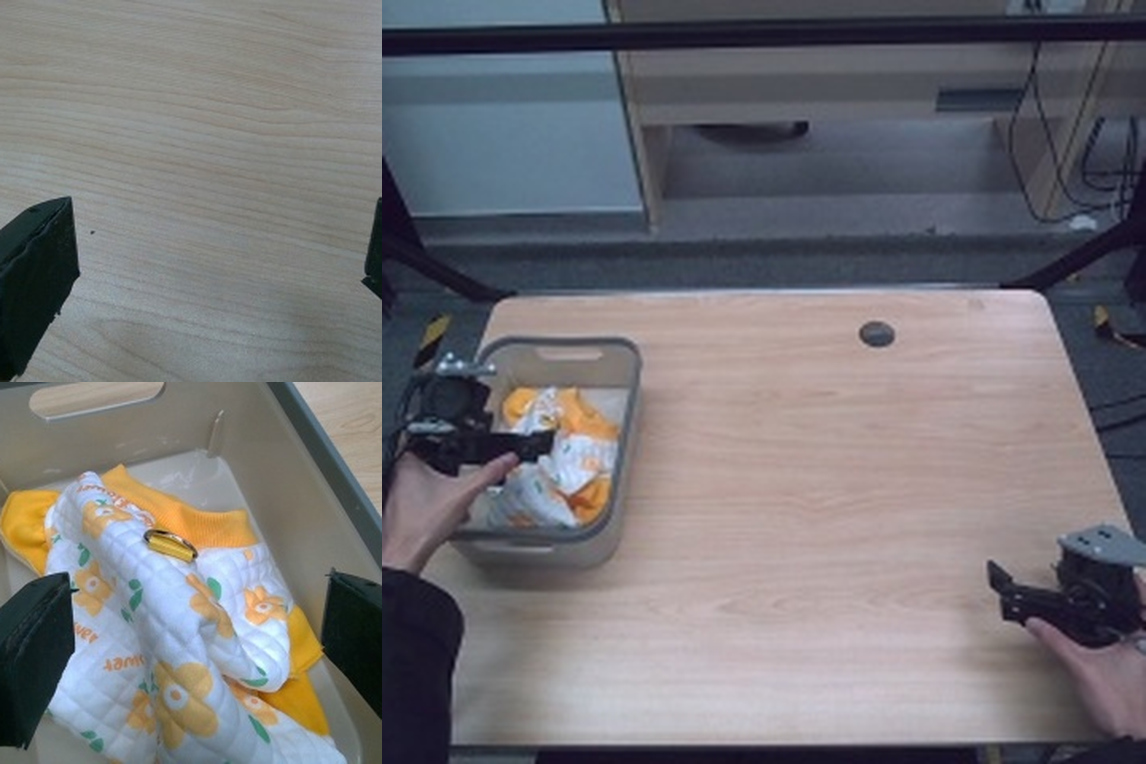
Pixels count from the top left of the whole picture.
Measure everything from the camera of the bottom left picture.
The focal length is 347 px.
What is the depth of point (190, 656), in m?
0.12
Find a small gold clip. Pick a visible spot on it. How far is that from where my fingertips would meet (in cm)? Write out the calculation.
Where the fingertips would meet: at (192, 595), depth ≈ 11.4 cm
Small gold clip: at (171, 546), depth ≈ 14.8 cm
Ahead = object depth - fingertip depth = 14.8 - 11.4 = 3.4 cm
Right of the fingertips ≈ -0.6 cm
Down from the fingertips ≈ -1.9 cm
Distance = √(ahead² + right² + down²) = √(3.4² + (-0.6)² + (-1.9)²) = 3.9 cm
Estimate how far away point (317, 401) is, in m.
0.30
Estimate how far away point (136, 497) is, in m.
0.20
